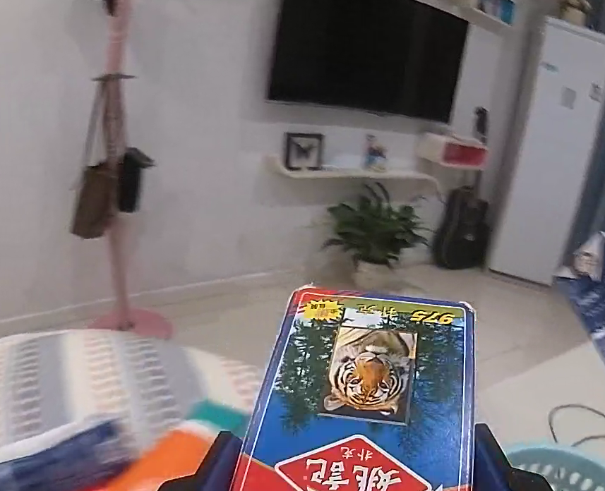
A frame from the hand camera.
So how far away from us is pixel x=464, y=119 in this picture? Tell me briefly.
The camera is separated from pixel x=464, y=119 by 2.319 meters.
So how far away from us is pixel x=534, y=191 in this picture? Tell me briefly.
The camera is separated from pixel x=534, y=191 by 2.303 meters.
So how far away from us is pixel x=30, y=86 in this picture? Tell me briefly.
The camera is separated from pixel x=30, y=86 by 1.282 meters.
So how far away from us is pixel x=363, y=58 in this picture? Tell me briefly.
The camera is separated from pixel x=363, y=58 by 1.831 meters.
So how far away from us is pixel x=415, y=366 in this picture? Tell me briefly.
The camera is separated from pixel x=415, y=366 by 0.108 meters.
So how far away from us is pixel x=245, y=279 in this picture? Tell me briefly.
The camera is separated from pixel x=245, y=279 by 2.037 meters.
